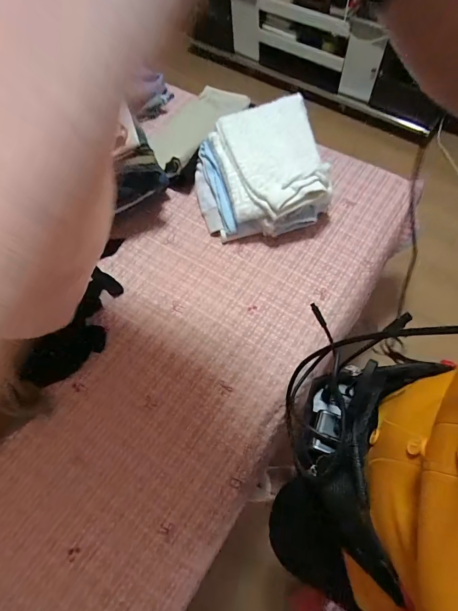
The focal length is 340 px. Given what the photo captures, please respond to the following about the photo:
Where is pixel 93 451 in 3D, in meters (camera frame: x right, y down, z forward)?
(-0.296, 0.318, 0.765)

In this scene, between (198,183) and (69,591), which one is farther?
(198,183)

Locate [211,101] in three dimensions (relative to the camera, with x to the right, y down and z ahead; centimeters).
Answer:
(-5.9, -68.5, 114.5)

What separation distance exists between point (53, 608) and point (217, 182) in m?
0.98

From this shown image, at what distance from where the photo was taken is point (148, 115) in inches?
45.77

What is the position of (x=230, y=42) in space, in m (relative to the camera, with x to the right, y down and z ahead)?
(0.007, -1.538, 1.983)

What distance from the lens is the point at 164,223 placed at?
3.287 ft

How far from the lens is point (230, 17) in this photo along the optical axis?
1.87m

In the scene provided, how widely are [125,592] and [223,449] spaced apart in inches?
12.05

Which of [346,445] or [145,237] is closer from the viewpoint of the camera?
[346,445]

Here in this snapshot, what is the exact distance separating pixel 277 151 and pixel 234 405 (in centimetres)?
62.1

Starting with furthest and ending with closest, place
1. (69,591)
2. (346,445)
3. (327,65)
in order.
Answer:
(327,65), (69,591), (346,445)

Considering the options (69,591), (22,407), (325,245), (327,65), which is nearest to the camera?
(69,591)

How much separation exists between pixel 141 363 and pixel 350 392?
52.3cm

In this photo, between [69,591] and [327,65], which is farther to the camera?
[327,65]

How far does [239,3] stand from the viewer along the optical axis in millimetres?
1764

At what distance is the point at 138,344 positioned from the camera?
0.84 metres

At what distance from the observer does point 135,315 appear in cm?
88.0

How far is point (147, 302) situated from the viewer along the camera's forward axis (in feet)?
2.93

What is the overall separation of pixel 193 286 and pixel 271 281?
205 millimetres

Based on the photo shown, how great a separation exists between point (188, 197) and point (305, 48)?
1438mm

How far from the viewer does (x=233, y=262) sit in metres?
0.92

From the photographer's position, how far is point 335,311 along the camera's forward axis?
0.85m
